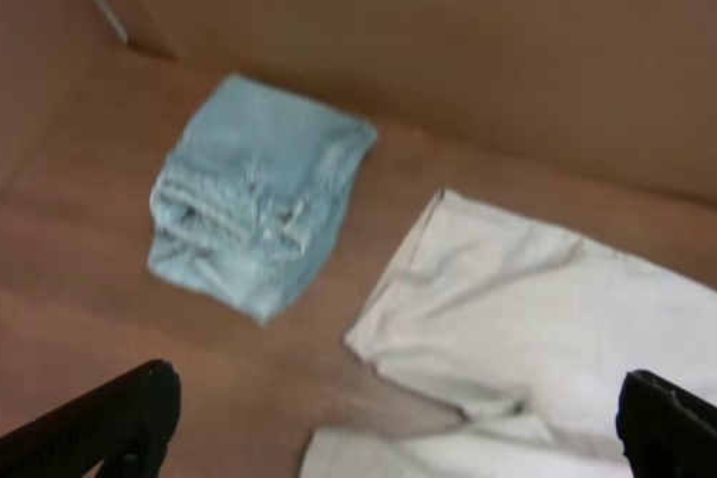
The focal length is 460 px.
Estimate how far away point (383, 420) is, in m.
0.512
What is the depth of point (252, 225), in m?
0.558
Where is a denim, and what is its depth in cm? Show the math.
Location: (259, 195)
Edges: (208, 295), (297, 96)
Span in pixels = √((297 - 208)² + (295 - 96)²) = 218 px
Physical span ≈ 27.8 cm
Distance = focal length · physical span / span in pixels = 460 · 27.8 / 218 = 58.7 cm
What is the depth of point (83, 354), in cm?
51.1
